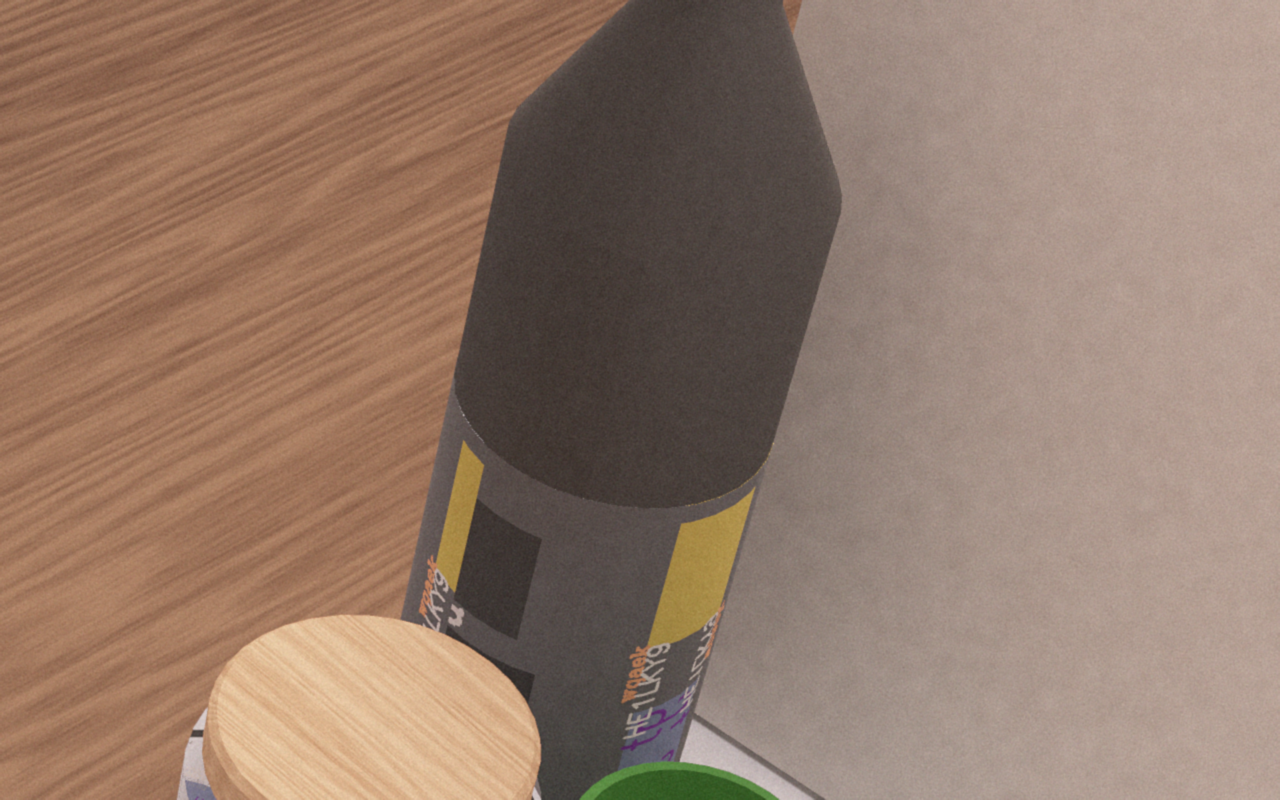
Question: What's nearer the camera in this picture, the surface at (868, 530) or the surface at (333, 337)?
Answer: surface at (868, 530)

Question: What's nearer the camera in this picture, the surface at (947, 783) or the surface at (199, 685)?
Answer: surface at (947, 783)

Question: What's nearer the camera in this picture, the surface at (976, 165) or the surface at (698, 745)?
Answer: surface at (976, 165)

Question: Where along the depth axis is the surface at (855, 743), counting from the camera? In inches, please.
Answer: 40.9

